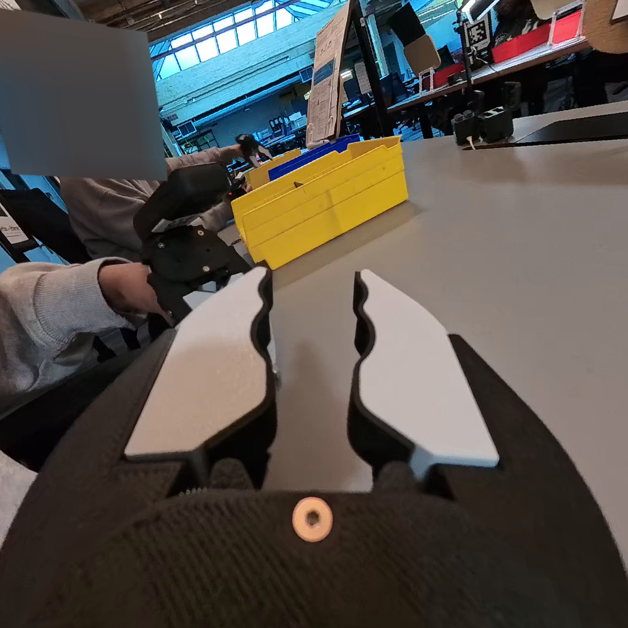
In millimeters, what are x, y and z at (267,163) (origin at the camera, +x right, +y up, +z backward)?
(-204, 649, -1369)

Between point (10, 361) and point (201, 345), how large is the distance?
0.372 meters

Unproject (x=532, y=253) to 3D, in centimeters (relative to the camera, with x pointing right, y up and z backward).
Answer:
(20.1, 5.7, -30.2)

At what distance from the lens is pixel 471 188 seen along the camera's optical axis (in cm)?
48.8

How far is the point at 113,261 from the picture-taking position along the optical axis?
0.348m

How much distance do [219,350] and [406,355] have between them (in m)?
0.049

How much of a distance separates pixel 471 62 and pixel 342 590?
3.348 m

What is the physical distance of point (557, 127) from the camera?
558 millimetres

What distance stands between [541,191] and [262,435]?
463 mm

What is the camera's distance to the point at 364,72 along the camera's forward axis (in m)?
3.485

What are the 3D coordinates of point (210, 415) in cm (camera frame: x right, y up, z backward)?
(-2.2, -2.1, -7.2)

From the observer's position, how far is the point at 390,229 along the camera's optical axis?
48.1 centimetres

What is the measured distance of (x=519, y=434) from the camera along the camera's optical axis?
0.070 m

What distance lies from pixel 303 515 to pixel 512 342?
0.225 meters

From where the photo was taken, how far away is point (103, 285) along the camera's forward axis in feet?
1.094

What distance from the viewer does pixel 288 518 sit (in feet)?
0.175

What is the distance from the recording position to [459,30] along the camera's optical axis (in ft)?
6.098
